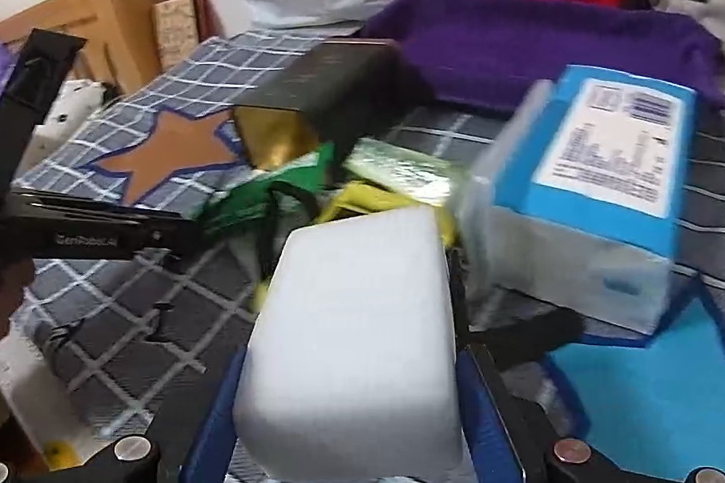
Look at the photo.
Question: Width across the white foam block, please. Use a full sentence.
Answer: From the image, the width of the white foam block is estimated at 0.050 m.

Question: Is the white foam block farther from the camera than the blue-labelled tissue pack, or is it the other way around? Use a full sentence.
Answer: Comparing the white foam block with the blue-labelled tissue pack, the object at greater depth is the blue-labelled tissue pack.

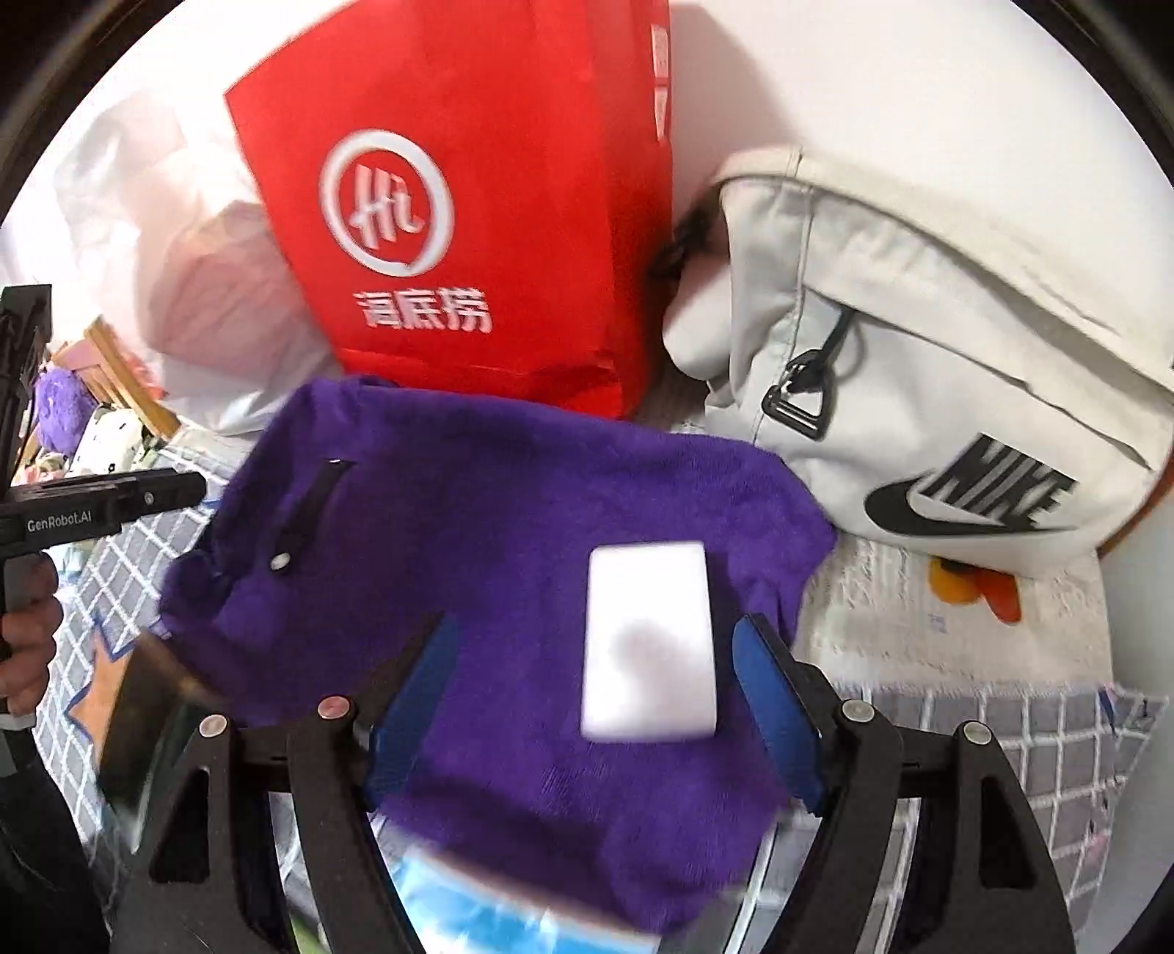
Question: Width across the white sponge, please. Use a full sentence.
Answer: From the image, the width of the white sponge is estimated at 0.050 m.

Question: Is the white Nike bag farther from the camera than the orange toy, or is it the other way around? Use a full sentence.
Answer: Comparing the white Nike bag with the orange toy, the object at greater depth is the orange toy.

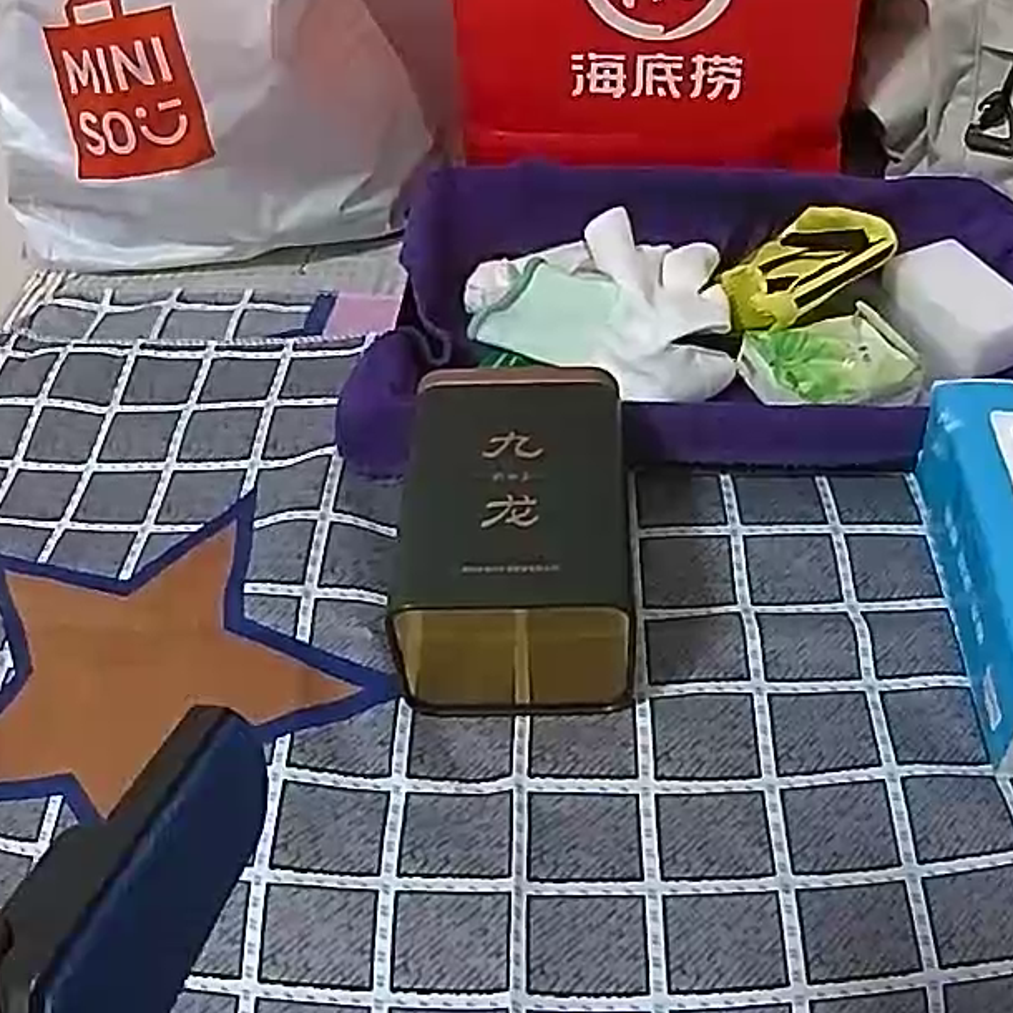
Question: Is the white plastic bag farther from the camera than the dark tin, or is it the other way around? Use a full sentence.
Answer: Comparing the white plastic bag with the dark tin, the object at greater depth is the white plastic bag.

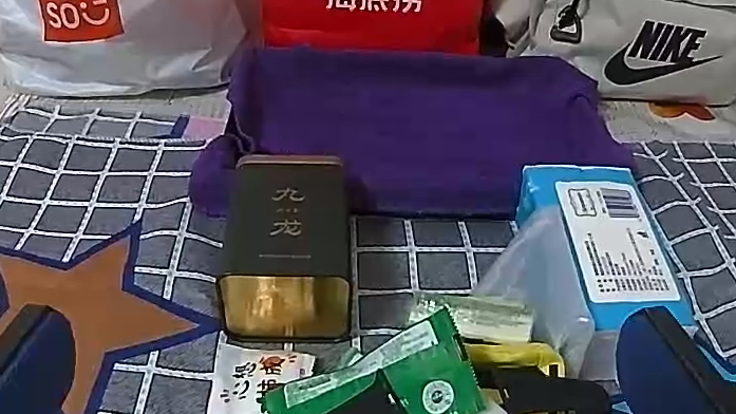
Question: Is the green packet farther from the camera than the grey waist bag, or is it the other way around? Use a full sentence.
Answer: Comparing the green packet with the grey waist bag, the object at greater depth is the grey waist bag.

